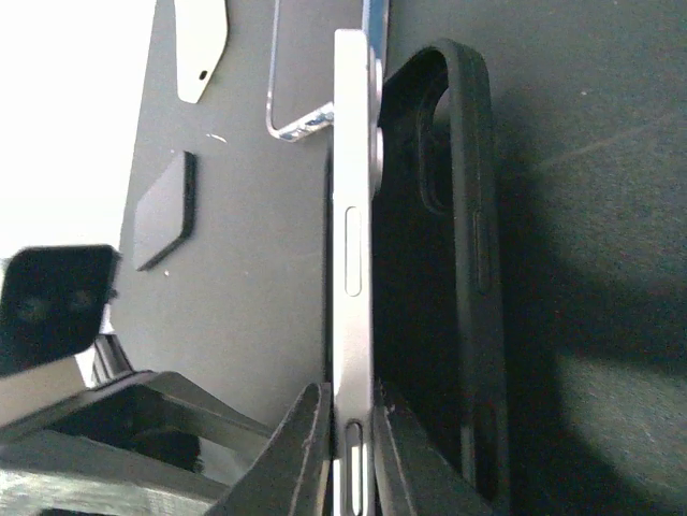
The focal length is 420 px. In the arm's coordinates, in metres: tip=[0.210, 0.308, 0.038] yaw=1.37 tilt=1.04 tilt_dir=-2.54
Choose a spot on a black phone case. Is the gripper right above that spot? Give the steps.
Black phone case: at (435, 244)
Going straight down, the gripper lands at: (426, 396)
Error right in the image ~ 0.006 m
Error up in the image ~ 0.040 m
Image right, in the arm's axes = (cos(yaw), sin(yaw)) = (cos(1.37), sin(1.37)) = (0.199, 0.980)
Image up, in the arm's axes = (-sin(yaw), cos(yaw)) = (-0.980, 0.199)
Move = error right * image right + error up * image up = 0.006 * (0.199, 0.980) + 0.040 * (-0.980, 0.199) = (-0.038, 0.014) m
Goal = tip + move = (0.210, 0.308) + (-0.038, 0.014) = (0.172, 0.322) m
Distance to move = sqrt((-0.038)**2 + 0.014**2) = 0.040 m
Lined up (within 0.02 m)? 0.040 >= 0.02, so no
